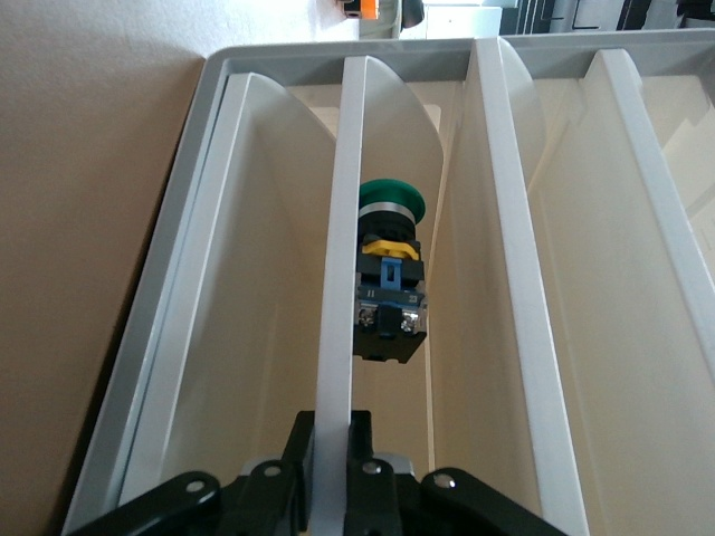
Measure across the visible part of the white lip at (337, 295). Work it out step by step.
Real span ~ 1.2 cm
Edge pixels: (323, 295), (355, 296)
Span in the image = sqrt((355 - 323)**2 + (296 - 295)**2) = 32 px
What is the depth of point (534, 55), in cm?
24.1
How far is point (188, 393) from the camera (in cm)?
16.8
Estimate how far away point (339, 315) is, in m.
0.161
